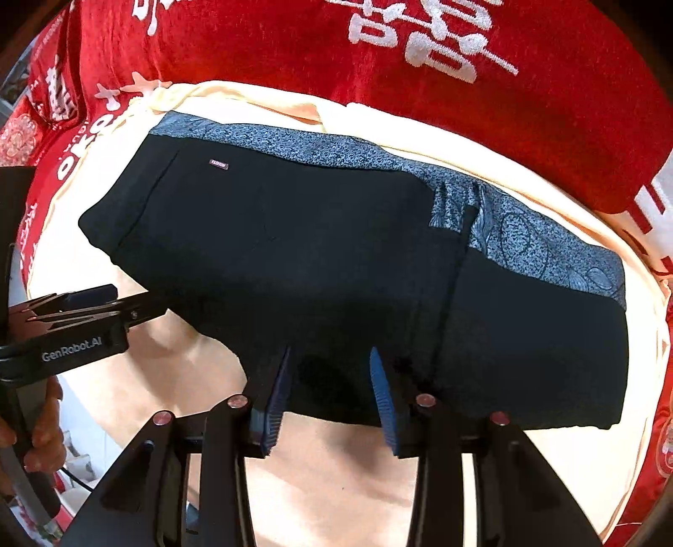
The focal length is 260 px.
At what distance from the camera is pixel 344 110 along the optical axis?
214 millimetres

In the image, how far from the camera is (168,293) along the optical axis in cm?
18.0

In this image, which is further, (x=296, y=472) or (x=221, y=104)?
(x=221, y=104)

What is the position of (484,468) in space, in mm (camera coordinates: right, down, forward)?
(47, 56, 54)

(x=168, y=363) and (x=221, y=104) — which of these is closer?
(x=168, y=363)

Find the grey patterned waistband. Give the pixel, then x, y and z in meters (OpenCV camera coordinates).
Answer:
(526, 236), at (0.128, -0.032, 0.133)

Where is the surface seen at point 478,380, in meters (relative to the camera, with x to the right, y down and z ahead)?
(0.086, 0.056, 0.127)

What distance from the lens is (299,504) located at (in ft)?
0.443

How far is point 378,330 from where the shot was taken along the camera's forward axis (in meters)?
0.146

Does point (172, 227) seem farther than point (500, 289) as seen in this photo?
Yes

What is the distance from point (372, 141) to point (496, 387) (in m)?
0.222

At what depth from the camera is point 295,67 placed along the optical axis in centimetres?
20.8

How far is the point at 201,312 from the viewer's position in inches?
6.80

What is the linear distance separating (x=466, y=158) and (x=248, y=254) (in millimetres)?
206

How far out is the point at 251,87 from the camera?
9.17 inches

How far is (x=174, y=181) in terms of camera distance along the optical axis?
0.201m

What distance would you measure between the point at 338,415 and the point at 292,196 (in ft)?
0.520

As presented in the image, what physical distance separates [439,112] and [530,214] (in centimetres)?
13.9

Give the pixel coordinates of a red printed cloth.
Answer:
(295, 46)
